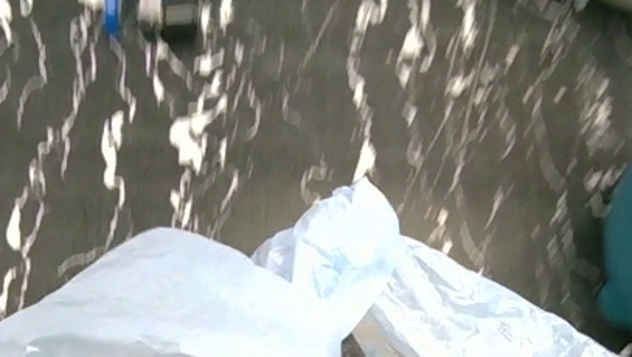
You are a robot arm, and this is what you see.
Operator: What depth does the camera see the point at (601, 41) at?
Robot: 55.7 centimetres.
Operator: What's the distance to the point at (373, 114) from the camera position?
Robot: 50.6 centimetres.
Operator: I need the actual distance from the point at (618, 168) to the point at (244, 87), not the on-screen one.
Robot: 29.0 centimetres.
